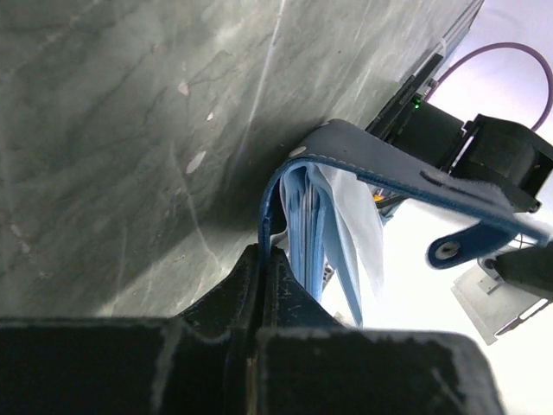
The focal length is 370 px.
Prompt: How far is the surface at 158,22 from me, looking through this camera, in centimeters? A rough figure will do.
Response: That's 7 cm.

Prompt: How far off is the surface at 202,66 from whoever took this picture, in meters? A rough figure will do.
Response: Estimated at 0.09 m.

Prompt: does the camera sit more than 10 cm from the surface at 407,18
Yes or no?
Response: Yes.

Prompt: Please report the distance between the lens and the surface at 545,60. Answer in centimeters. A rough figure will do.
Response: 53 cm, roughly.

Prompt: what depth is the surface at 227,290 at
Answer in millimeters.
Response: I'd estimate 97 mm.

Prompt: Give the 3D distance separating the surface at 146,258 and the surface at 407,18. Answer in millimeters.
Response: roughly 214 mm

